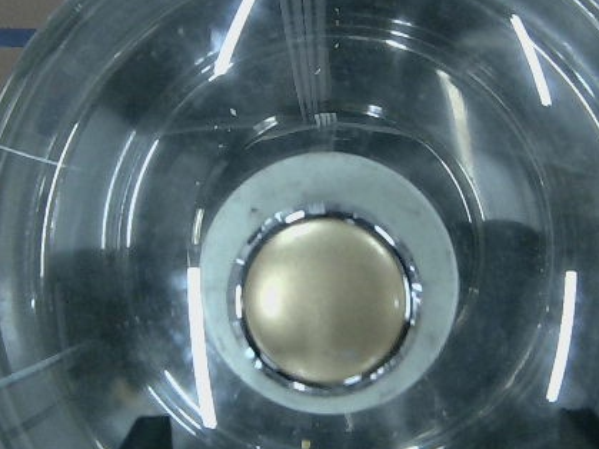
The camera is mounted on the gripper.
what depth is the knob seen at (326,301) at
14.3 cm.

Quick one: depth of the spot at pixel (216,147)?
27.9 cm.

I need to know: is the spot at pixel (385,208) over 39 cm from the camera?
No.

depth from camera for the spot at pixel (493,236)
27.4 cm.

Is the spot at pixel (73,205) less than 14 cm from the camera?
No.

